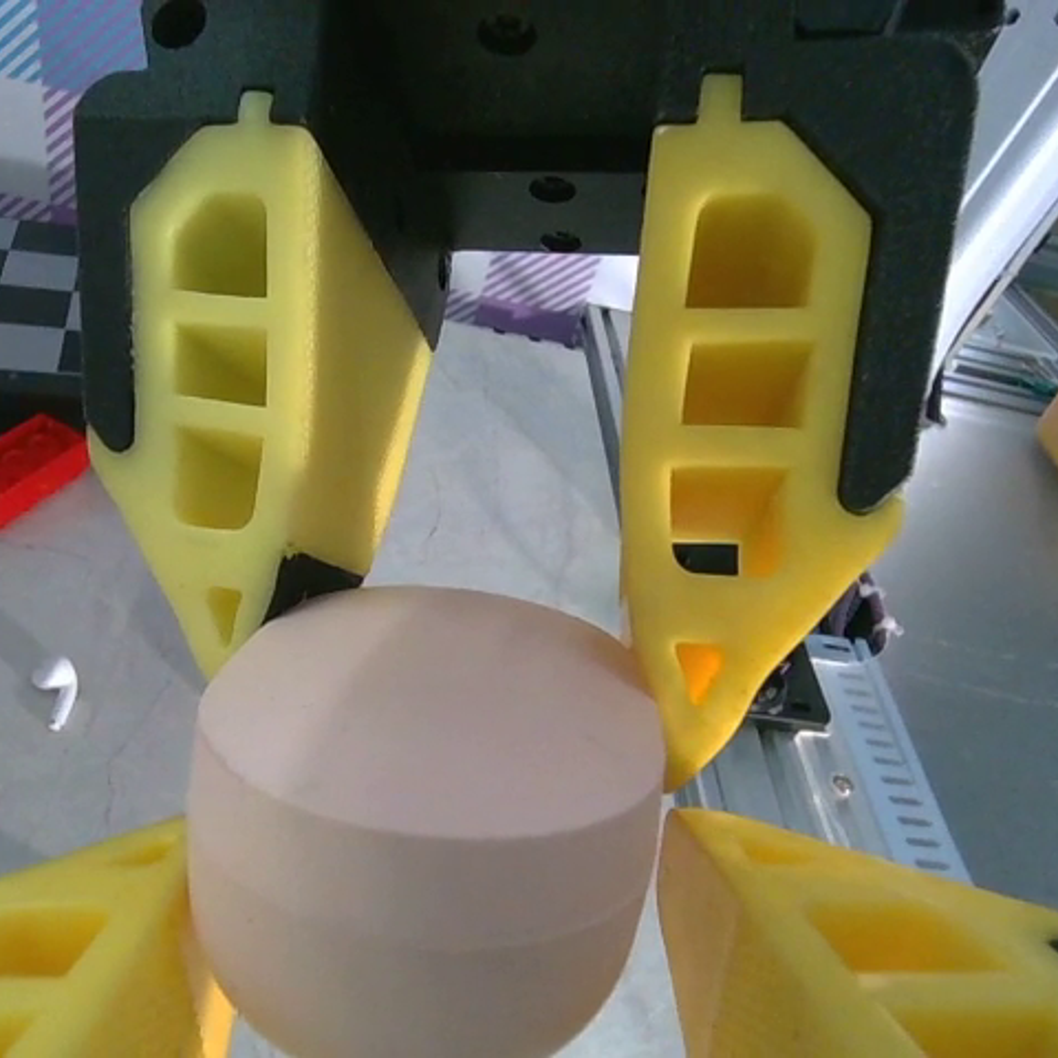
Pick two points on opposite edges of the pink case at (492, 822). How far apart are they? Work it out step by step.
Actual span: about 3.9 cm
Endpoints: (188, 822), (660, 822)
Apparent span = 660 - 188 = 472 px
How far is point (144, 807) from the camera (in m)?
0.34
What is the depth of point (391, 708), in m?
0.07
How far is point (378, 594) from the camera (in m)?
0.10
